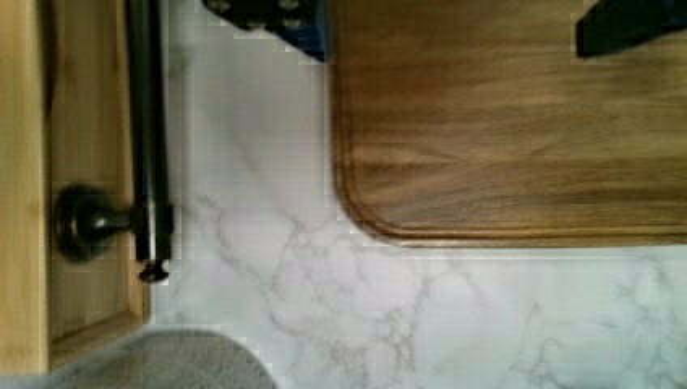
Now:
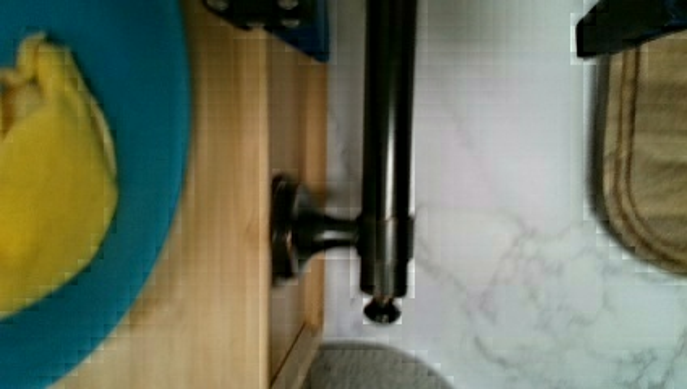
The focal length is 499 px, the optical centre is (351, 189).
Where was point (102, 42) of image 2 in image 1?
out of view
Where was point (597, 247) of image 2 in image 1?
[348, 233]
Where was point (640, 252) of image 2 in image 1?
[366, 228]
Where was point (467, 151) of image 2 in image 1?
[250, 171]
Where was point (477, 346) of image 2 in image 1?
[271, 320]
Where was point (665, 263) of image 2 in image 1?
[385, 236]
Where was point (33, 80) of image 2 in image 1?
out of view
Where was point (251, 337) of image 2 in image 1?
[34, 279]
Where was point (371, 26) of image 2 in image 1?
[132, 80]
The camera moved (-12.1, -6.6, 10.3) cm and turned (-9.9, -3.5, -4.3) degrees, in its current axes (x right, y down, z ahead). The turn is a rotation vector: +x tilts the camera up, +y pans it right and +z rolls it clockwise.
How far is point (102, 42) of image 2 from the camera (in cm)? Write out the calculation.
In image 1: out of view, so can't triangulate
Estimated depth ≈ 16.4 cm
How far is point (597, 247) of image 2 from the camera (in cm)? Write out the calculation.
In image 1: (348, 233)
Lens distortion: small
Without the rotation = (348, 233) rotated by (9.9, 3.5, 4.3) degrees = (379, 147)
Shift in x = 379 − 597 = -218 px
Pixels from centre = 379 − 351 = 28 px
Depth = (focal length × move right − pixels from centre × move ahead) ÷ shift = (499 × (-12.1) − 28 × 10.3) ÷ (-218) = (-6037.9 − 288.4) ÷ (-218) = -6326.3 ÷ (-218) = 29.0 cm
